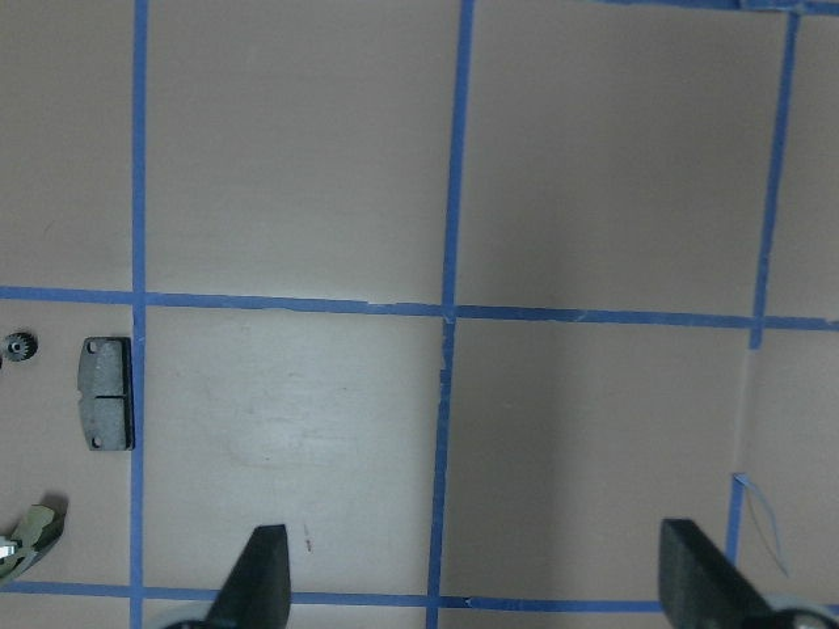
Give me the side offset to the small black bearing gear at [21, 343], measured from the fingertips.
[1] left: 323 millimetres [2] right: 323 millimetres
[1] left: 323 millimetres
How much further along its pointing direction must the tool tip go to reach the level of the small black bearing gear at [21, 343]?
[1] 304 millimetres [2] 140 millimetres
[1] 304 millimetres
